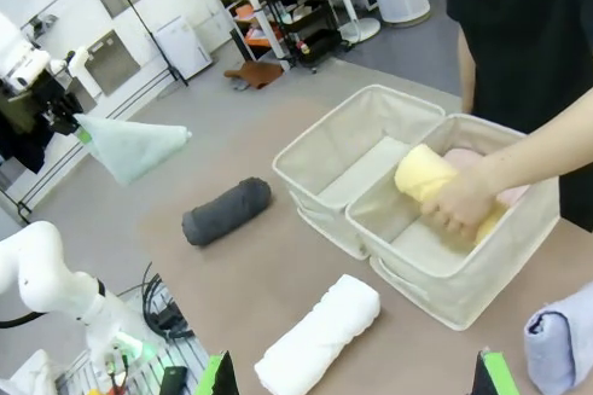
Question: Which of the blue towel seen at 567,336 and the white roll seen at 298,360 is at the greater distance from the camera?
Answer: the white roll

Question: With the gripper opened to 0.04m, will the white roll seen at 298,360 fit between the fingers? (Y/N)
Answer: N

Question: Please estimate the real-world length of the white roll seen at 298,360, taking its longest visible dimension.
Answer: approximately 21cm

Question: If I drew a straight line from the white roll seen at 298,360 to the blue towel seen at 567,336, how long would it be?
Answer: approximately 37cm

